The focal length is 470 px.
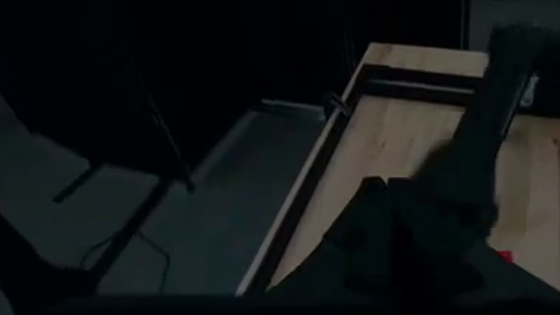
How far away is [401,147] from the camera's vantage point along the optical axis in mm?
837

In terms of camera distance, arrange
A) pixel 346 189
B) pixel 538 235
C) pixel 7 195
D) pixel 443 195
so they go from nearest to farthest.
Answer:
1. pixel 443 195
2. pixel 538 235
3. pixel 346 189
4. pixel 7 195

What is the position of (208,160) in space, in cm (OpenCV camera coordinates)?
(-31.7, 0.9, 221.0)

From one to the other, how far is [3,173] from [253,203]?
1326 mm

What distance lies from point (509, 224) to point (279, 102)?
5.763 ft

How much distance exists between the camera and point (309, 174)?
826mm

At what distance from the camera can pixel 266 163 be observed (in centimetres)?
213.1

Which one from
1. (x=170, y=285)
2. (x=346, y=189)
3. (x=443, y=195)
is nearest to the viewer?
(x=443, y=195)

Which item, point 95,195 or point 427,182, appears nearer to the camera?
point 427,182

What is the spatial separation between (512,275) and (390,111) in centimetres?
87.5

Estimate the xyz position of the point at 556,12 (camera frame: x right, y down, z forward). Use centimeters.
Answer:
(159.4, -83.6, 246.3)

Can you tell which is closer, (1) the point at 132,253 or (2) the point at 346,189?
(2) the point at 346,189

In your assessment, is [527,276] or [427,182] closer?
[527,276]

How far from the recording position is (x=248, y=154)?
2.19m

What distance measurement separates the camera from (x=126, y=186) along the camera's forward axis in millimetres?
2219

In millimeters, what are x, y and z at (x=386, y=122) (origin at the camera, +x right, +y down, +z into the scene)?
(207, -67, 888)

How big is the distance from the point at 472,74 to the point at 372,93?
0.692 feet

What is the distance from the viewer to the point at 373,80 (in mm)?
966

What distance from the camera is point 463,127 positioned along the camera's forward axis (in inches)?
16.51

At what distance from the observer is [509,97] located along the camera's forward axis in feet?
1.40

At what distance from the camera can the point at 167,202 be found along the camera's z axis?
2.10 metres

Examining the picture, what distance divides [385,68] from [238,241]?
1.09m

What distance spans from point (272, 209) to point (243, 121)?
0.60 metres
